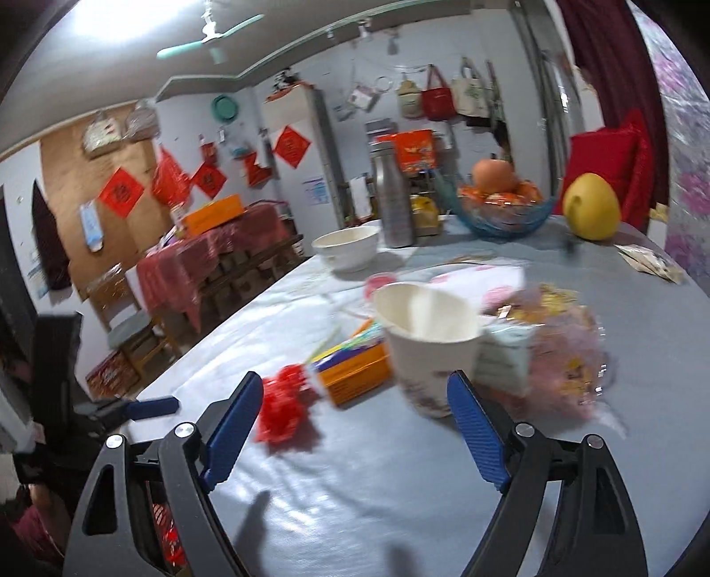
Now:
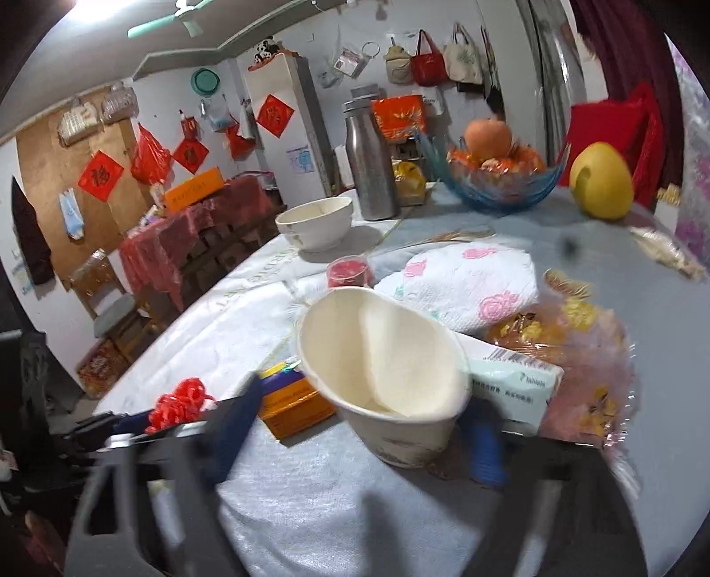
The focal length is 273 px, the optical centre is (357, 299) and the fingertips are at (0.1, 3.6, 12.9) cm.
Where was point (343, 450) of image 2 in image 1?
[389, 409]
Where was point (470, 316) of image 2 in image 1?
[478, 303]
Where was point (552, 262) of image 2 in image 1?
[546, 277]
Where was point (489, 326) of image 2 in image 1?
[491, 309]
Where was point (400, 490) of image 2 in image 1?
[434, 433]
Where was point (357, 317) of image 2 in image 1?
[406, 304]
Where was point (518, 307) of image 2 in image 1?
[507, 295]
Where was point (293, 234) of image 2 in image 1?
[330, 255]
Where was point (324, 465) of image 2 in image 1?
[374, 420]
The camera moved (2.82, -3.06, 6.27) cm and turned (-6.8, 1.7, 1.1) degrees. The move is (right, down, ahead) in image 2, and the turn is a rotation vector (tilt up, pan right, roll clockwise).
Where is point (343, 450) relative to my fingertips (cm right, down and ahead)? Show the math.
Same point in image 1: (389, 409)
Lens distortion: too large to triangulate
Depth by eye ≈ 14.7 cm
Right of the camera ≈ -0.8 cm
Down from the camera ≈ 9.1 cm
Offset = (right, down, depth) - fingertips = (-0.8, 9.1, 14.7) - (0.1, 3.6, 12.9) = (-0.9, 5.5, 1.8) cm
Between the fingers? no
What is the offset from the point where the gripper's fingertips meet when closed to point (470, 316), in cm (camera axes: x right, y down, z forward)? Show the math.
Same point in image 1: (478, 303)
Lens distortion: small
Corrected for the turn = (478, 303) rotated by (6.8, -1.7, -1.1) degrees = (469, 268)
Parallax in y = 268 - 316 = -48 px
Pixels from centre = 268 - 299 = -31 px
Depth = (focal length * move down - pixels from centre * move ahead) / parallax = (273 * (-3.06) - (-31) * 6.27) / (-48) = (-835.38 - (-194.37)) / (-48) = -641.01 / (-48) = 13.4 cm
Right of the camera ≈ 5.9 cm
Down from the camera ≈ 0.9 cm
Offset = (right, down, depth) - fingertips = (5.9, 0.9, 13.4) - (0.1, 3.6, 12.9) = (5.8, -2.7, 0.5) cm
Between the fingers? no
